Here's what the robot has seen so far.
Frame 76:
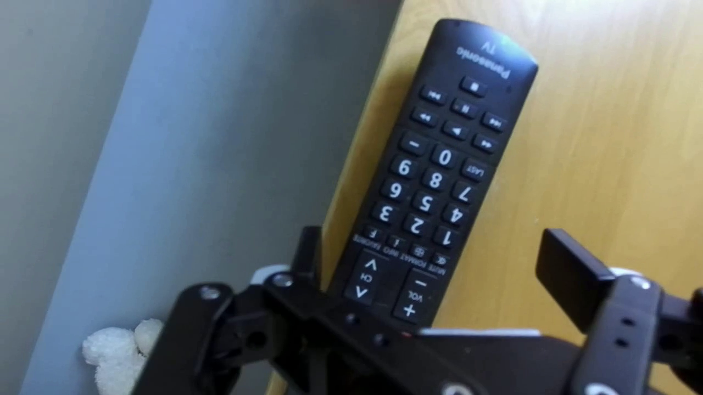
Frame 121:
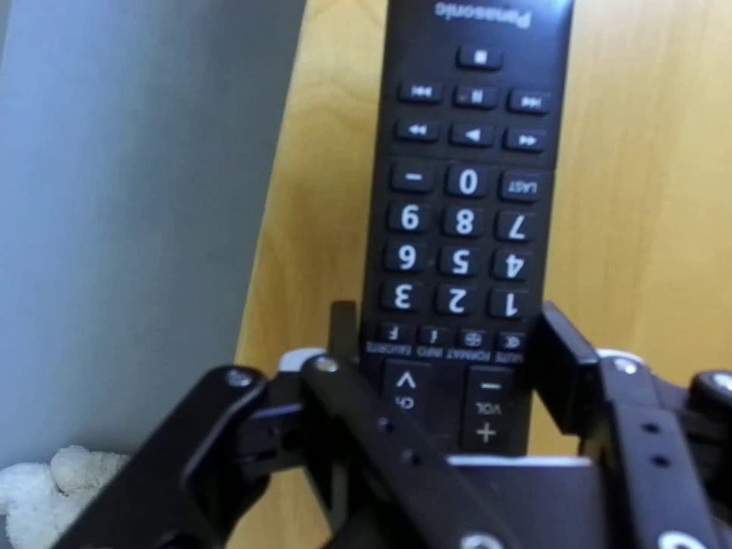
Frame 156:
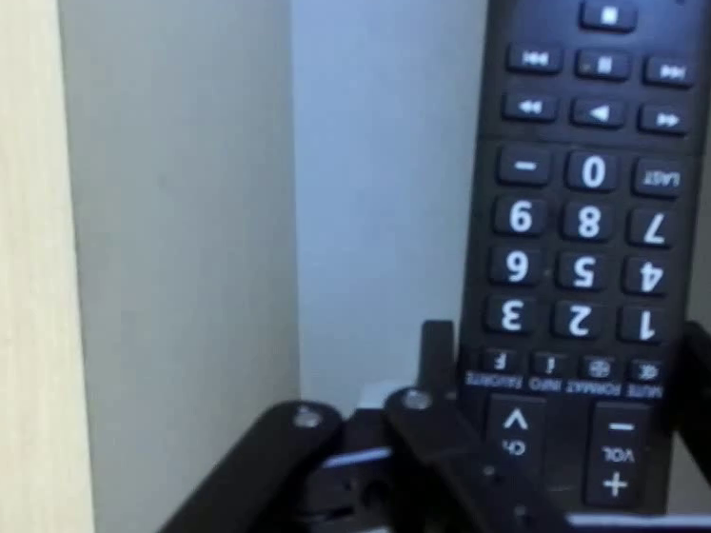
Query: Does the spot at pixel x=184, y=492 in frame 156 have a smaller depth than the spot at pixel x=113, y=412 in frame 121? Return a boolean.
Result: True
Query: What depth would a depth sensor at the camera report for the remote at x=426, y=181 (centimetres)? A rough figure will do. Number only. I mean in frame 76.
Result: 17
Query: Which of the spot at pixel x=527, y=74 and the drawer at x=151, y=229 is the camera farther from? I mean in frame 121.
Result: drawer at x=151, y=229
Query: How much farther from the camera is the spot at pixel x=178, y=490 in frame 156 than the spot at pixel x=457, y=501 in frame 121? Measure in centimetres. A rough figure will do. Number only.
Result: 15
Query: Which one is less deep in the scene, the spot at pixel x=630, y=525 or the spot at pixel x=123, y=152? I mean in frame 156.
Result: spot at pixel x=630, y=525
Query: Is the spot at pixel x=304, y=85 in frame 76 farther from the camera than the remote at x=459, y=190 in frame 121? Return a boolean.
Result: True
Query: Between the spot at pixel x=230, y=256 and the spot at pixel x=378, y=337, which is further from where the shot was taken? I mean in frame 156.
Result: spot at pixel x=378, y=337
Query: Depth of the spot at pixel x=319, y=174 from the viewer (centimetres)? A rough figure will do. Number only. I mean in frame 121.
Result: 20
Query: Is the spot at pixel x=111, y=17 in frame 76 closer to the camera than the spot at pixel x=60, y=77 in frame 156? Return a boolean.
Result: False
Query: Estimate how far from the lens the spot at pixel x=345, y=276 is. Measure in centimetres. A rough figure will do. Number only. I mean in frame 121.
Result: 20
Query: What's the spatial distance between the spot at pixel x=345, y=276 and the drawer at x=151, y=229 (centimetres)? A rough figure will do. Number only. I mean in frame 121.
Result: 26
